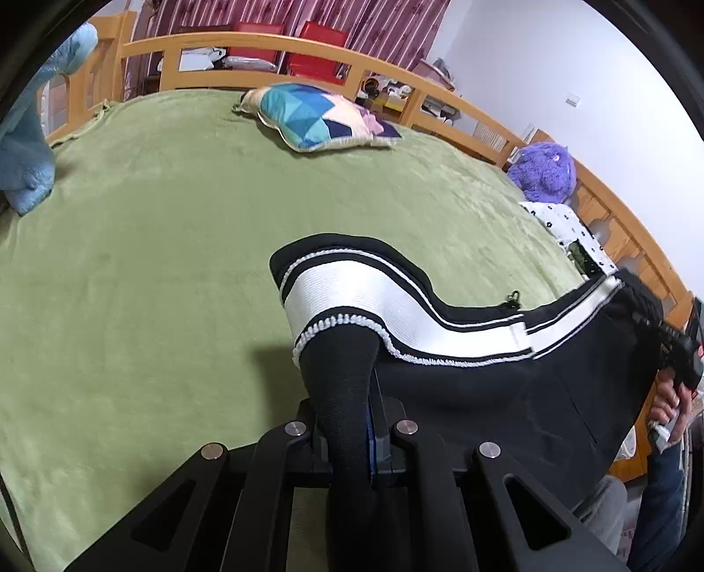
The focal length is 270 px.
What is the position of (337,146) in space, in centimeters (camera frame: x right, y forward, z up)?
(-2.1, 49.1, 33.1)

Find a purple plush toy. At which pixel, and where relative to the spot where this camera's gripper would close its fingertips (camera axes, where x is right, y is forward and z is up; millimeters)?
(546, 172), offset (973, 812, 695)

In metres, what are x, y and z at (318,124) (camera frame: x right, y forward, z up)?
(-0.057, 0.437, 0.352)

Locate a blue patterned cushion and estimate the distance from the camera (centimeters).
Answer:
[317,115], 44.0 centimeters

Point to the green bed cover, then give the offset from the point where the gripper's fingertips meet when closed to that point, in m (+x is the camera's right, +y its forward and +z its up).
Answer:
[154, 242], offset (-0.206, 0.099, 0.103)

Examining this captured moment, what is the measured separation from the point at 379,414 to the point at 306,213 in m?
0.307

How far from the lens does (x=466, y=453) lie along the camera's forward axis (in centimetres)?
6.6

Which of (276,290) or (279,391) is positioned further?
(276,290)

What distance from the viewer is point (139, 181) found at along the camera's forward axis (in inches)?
10.98

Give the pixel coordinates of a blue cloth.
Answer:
(27, 145)

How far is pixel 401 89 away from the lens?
139.0 cm

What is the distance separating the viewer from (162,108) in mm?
464

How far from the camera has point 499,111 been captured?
4.229 ft

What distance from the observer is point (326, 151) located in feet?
1.640

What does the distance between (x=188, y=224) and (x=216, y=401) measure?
206 mm

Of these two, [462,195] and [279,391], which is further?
[462,195]

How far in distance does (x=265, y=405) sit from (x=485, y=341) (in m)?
0.174

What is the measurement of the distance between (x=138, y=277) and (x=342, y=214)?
270 mm

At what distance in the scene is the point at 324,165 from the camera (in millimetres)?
453

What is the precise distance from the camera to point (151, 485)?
0.111 meters

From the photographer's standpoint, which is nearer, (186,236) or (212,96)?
(186,236)
